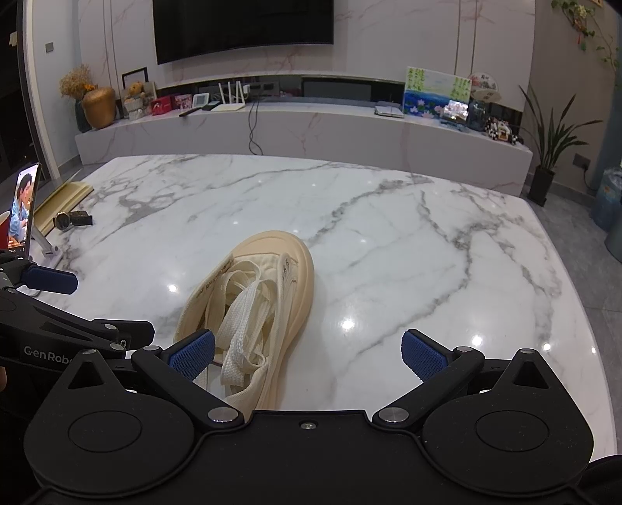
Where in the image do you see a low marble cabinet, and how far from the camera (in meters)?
(303, 131), 1.482 meters

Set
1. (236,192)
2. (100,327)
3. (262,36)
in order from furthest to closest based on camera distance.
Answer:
1. (262,36)
2. (236,192)
3. (100,327)

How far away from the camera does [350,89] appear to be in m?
1.510

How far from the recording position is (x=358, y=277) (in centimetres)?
34.2

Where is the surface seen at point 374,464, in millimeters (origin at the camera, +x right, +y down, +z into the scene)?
(12, 37, 42)

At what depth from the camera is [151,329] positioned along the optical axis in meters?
0.164

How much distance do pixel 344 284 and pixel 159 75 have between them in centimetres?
217.8

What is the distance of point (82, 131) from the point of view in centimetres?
179.9

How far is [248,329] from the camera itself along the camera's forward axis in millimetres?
185

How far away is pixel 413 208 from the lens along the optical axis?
1.524 feet

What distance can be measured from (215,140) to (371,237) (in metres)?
1.546

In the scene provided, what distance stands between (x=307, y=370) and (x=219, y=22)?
6.162ft

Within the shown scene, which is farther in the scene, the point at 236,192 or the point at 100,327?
the point at 236,192

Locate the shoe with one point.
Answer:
(271,280)

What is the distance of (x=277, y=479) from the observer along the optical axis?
0.039m

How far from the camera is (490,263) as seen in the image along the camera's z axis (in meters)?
0.360

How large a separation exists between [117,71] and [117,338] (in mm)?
2572

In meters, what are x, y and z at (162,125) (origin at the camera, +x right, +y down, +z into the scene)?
(-0.966, -0.900, 1.603)

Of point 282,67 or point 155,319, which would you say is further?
point 282,67
